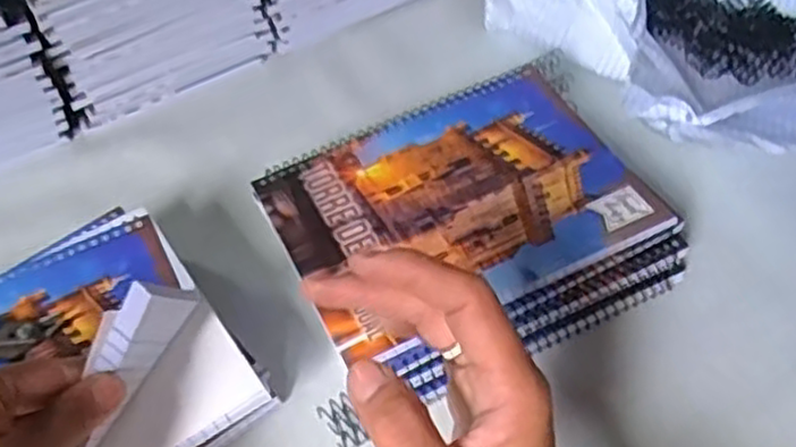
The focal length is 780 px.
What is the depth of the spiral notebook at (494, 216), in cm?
44.8
